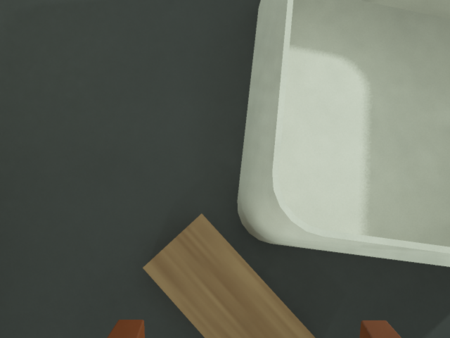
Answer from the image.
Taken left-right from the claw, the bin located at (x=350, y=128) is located 6.7 centimetres to the right.
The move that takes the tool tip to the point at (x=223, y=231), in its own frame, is 0.9 centimetres to the left, 0.0 centimetres up and 8.6 centimetres forward.
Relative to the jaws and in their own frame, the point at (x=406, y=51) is 10.9 centimetres to the right, 9.9 centimetres up and 14.8 centimetres forward.
